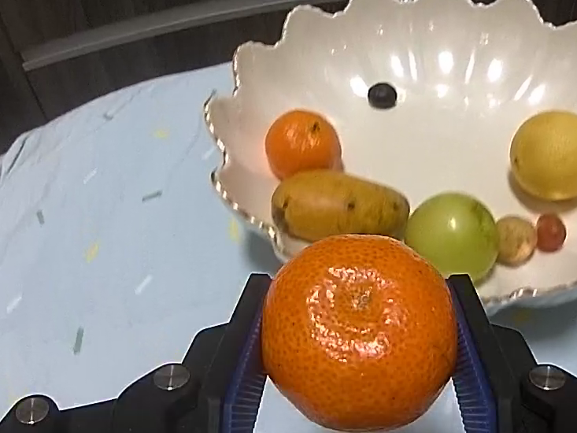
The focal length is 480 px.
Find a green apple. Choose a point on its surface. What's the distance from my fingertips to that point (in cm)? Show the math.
Where the fingertips would meet: pixel (357, 291), depth ≈ 13.1 cm
Green apple: pixel (453, 231), depth ≈ 22.5 cm
Forward = object depth - fingertip depth = 22.5 - 13.1 = 9.4 cm
Right of the fingertips ≈ 4.5 cm
Down from the fingertips ≈ -0.4 cm
Straight-line distance = √(forward² + right² + down²) = √(9.4² + 4.5² + (-0.4)²) = 10.4 cm
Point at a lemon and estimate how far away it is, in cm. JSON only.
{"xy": [558, 156], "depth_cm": 25.4}
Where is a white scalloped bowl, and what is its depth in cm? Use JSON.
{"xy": [471, 70], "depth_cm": 36.9}
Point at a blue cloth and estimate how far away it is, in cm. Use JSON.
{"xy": [98, 248], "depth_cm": 27.7}
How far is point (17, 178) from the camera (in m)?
0.320
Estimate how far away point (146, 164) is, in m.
0.332
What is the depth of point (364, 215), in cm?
24.1
